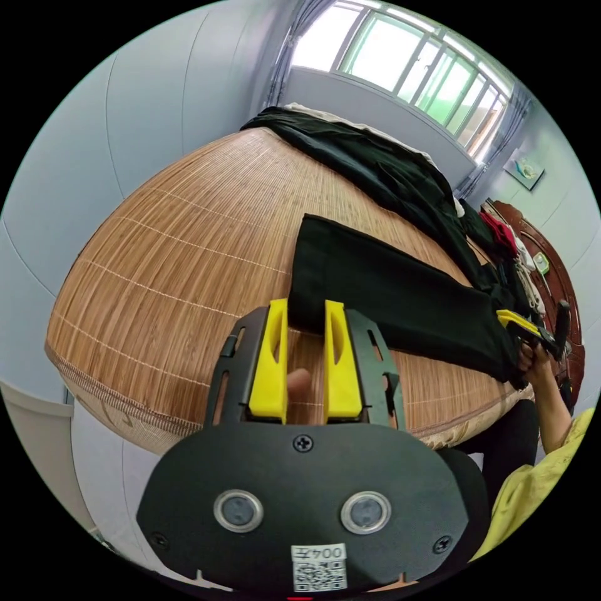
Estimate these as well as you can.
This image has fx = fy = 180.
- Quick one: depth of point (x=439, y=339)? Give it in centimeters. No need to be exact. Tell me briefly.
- The camera sees point (x=439, y=339) at a depth of 27 centimeters.
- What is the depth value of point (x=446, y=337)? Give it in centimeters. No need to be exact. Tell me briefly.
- Point (x=446, y=337) sits 28 centimeters from the camera.
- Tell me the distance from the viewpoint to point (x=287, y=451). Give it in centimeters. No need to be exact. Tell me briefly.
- The distance between the lens and point (x=287, y=451) is 4 centimeters.
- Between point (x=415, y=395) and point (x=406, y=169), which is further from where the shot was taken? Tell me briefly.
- From the camera's viewpoint, the farther of point (x=406, y=169) and point (x=415, y=395) is point (x=406, y=169).
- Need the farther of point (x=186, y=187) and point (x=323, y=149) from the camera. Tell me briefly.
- When point (x=186, y=187) and point (x=323, y=149) are compared by camera distance, the farther is point (x=323, y=149).
